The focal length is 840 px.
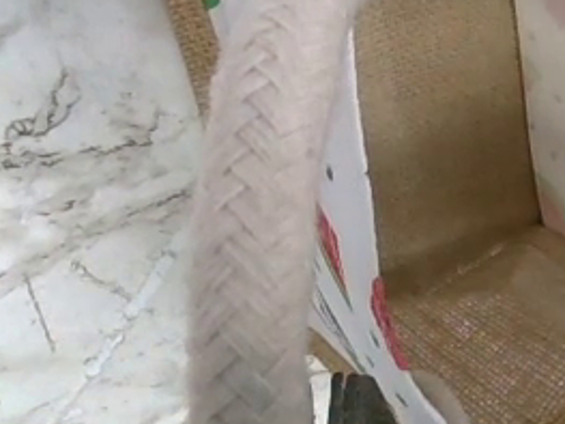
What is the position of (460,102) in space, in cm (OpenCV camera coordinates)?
(6.9, -4.2, 32.6)

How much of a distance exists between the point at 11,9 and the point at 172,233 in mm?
89

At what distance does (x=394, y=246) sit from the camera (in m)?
0.337

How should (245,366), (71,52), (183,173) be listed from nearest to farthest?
(245,366)
(71,52)
(183,173)

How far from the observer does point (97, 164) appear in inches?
11.24

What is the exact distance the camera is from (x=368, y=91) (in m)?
0.312

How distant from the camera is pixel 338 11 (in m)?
0.072

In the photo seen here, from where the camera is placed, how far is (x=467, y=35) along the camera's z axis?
317 mm

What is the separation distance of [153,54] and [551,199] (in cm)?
17.0

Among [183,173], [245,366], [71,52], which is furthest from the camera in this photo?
[183,173]

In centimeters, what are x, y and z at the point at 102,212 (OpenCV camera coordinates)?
(-6.0, 0.1, 29.2)

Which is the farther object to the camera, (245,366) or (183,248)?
(183,248)

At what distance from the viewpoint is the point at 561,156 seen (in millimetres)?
323

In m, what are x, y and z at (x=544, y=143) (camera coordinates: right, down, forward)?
(0.104, -0.027, 0.330)

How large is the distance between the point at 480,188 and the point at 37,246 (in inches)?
6.77

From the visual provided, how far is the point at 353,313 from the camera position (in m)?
0.169

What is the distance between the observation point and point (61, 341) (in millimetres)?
301

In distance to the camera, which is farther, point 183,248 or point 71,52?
point 183,248

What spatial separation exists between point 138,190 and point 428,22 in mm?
120

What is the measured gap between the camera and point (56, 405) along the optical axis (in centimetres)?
30.9

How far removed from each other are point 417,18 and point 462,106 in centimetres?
4.0

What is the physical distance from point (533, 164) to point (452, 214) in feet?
0.133
